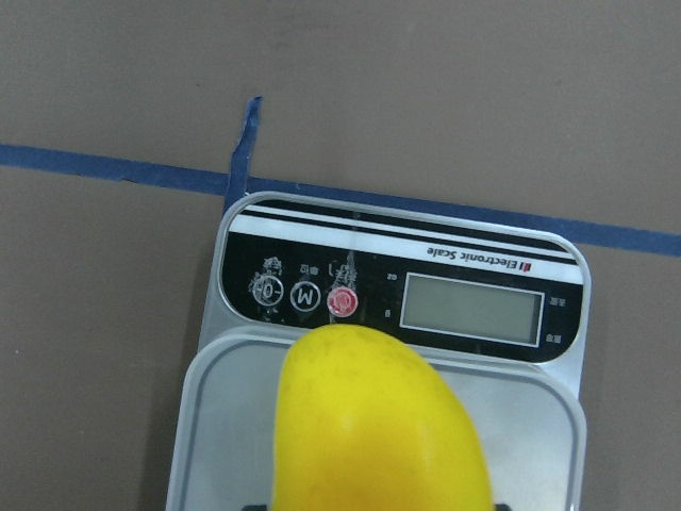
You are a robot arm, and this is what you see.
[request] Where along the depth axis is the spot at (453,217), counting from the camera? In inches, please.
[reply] 7.6 in.
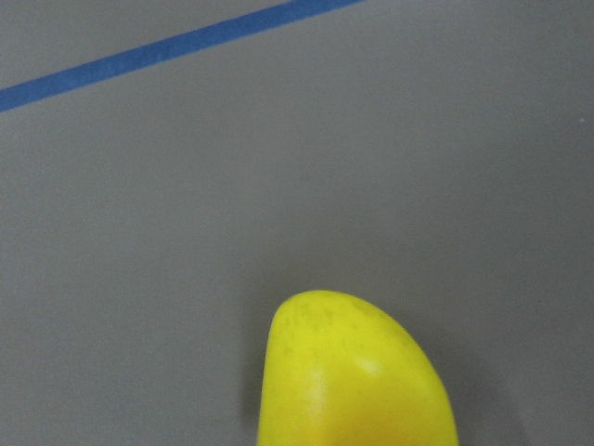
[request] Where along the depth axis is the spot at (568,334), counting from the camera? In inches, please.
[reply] 6.7 in.
